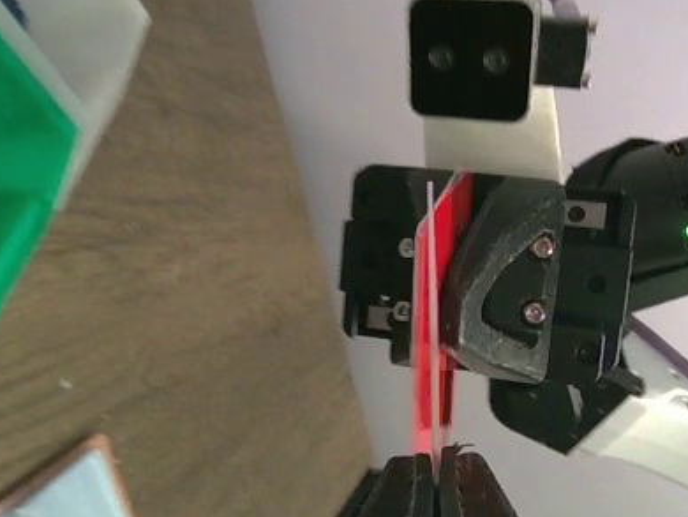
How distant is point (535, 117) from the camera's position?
0.234 metres

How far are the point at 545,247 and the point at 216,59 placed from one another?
1.803ft

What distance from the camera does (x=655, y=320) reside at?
2.493ft

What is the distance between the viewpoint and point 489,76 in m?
0.227

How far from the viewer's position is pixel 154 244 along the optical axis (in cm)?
52.5

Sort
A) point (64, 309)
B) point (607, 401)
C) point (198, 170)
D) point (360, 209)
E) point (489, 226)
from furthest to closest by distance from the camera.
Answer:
1. point (198, 170)
2. point (64, 309)
3. point (607, 401)
4. point (360, 209)
5. point (489, 226)

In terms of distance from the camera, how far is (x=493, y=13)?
0.712ft

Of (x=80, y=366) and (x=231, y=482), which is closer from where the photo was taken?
(x=80, y=366)

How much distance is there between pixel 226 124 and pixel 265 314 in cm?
18.8

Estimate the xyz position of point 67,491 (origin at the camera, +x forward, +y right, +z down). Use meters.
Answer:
(0.382, -0.143, 0.121)

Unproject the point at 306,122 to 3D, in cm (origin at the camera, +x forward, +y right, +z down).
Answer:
(87.5, -4.6, -17.0)

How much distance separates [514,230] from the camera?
19.3cm

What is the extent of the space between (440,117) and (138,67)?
15.30 inches

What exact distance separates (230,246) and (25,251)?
28.5cm

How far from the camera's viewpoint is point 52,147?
347 mm

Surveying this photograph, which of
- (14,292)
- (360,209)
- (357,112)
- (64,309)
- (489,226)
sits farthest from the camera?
(357,112)

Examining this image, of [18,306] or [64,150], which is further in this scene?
[18,306]

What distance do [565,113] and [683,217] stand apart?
53.5 centimetres

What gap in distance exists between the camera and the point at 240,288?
0.631 metres

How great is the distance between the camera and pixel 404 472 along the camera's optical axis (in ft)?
0.280

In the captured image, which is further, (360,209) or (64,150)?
(64,150)

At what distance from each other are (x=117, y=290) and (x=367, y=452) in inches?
17.21

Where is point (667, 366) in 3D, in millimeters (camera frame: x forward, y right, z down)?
(364, 179, 60)
